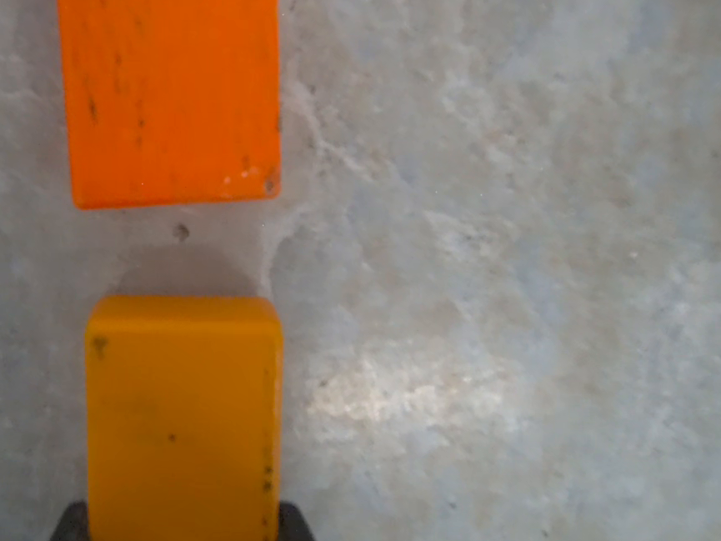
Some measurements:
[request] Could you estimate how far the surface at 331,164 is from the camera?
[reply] Approximately 93 mm.
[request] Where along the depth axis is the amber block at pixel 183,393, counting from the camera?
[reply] Approximately 78 mm.
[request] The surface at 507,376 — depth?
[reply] Approximately 113 mm.
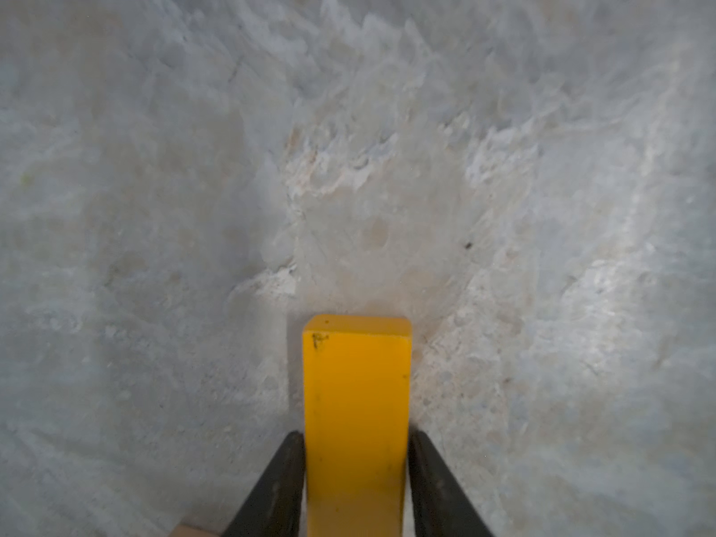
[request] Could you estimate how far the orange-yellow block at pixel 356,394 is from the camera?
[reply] Approximately 79 mm.
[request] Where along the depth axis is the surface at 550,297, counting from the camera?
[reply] Approximately 83 mm.
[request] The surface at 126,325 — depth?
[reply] Approximately 108 mm.
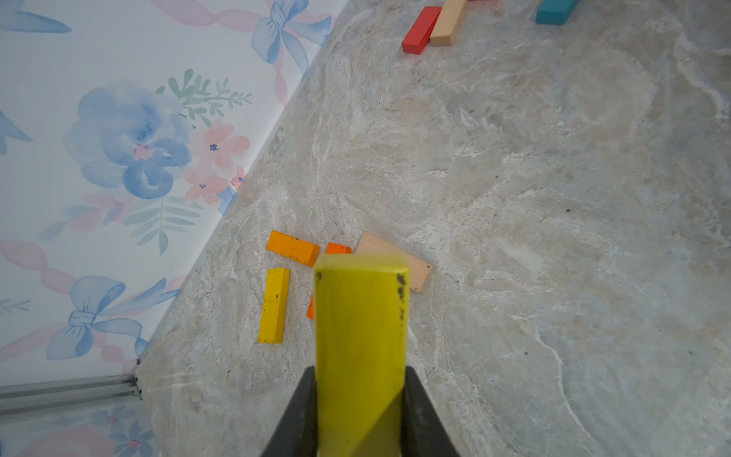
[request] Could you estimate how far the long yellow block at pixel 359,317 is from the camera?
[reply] Approximately 74 mm.
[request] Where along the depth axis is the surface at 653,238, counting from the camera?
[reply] Approximately 196 mm.
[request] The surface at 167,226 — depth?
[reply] Approximately 442 mm.
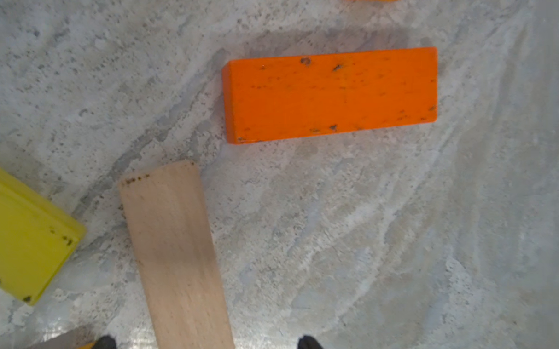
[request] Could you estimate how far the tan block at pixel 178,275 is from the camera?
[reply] Approximately 113 mm.
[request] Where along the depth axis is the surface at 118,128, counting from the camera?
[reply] Approximately 109 mm.
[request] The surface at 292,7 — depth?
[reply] Approximately 132 mm.
